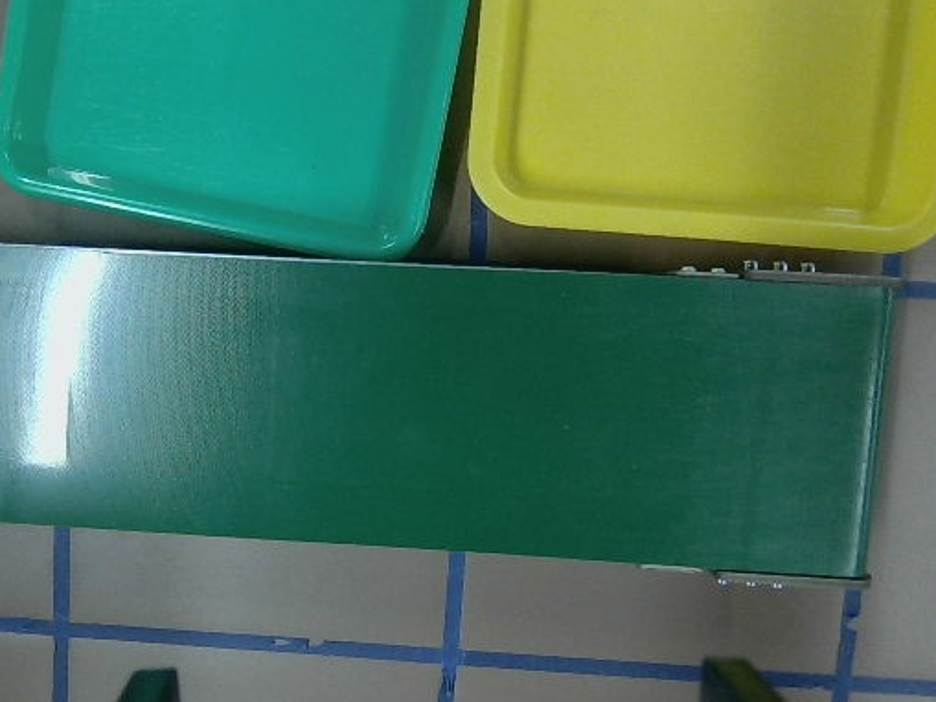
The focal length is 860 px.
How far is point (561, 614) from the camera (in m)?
0.523
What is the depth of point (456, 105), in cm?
49.2
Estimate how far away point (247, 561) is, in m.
0.531
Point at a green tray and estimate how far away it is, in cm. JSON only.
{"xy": [239, 85], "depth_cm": 49.8}
